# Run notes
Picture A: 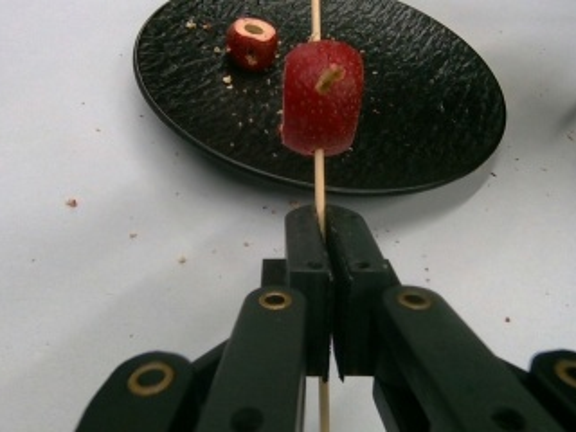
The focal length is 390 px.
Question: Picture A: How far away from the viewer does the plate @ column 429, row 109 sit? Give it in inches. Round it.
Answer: 9

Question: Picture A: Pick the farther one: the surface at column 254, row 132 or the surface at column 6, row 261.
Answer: surface at column 254, row 132

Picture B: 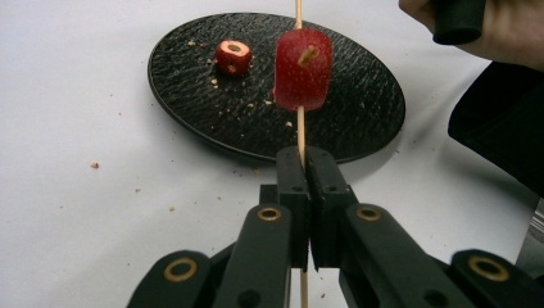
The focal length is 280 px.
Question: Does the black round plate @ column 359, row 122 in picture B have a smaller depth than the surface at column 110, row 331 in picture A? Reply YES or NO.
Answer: NO.

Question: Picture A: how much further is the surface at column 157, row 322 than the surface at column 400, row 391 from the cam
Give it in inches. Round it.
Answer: 3

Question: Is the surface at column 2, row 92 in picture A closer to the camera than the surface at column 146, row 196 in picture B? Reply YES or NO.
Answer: NO.

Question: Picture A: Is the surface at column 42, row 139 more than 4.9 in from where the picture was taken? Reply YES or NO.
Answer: YES.

